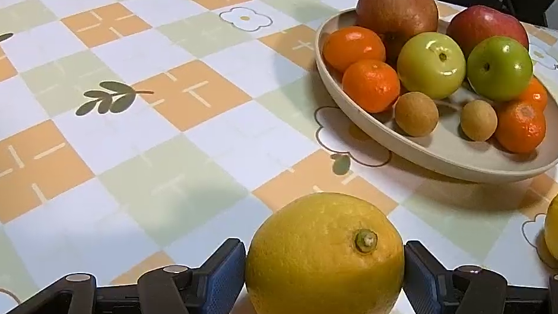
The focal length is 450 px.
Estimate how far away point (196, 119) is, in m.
0.249
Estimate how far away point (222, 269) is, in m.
0.120
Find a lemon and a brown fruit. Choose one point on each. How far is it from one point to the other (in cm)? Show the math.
Lemon: pixel (324, 269), depth ≈ 12.7 cm
Brown fruit: pixel (393, 6), depth ≈ 30.4 cm
Gap across the image ≈ 14.4 cm
Depth gap = 30.4 - 12.7 = 17.7 cm
Distance = sqrt(gap across the image^2 + depth gap^2) = sqrt(14.4^2 + 17.7^2) = 22.8 cm
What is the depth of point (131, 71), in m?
0.268
